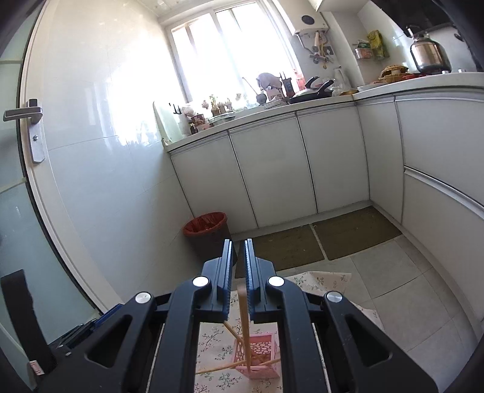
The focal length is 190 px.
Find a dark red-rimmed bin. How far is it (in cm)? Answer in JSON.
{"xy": [207, 232], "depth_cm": 93.1}
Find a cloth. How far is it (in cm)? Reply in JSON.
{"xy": [215, 340], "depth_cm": 37.7}
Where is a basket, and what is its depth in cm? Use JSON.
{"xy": [263, 344], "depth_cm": 28.2}
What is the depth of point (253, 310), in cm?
6.6
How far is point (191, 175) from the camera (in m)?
1.137
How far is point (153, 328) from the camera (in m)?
0.057
